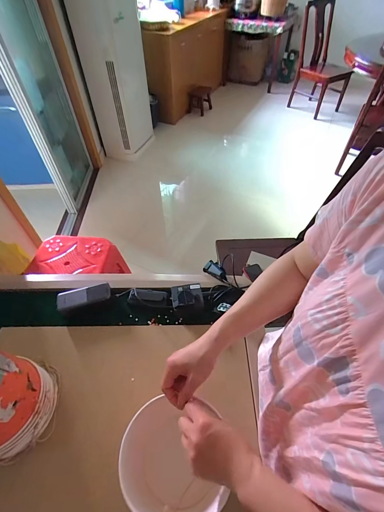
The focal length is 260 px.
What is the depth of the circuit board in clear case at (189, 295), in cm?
68.0
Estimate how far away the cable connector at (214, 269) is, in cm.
73.8
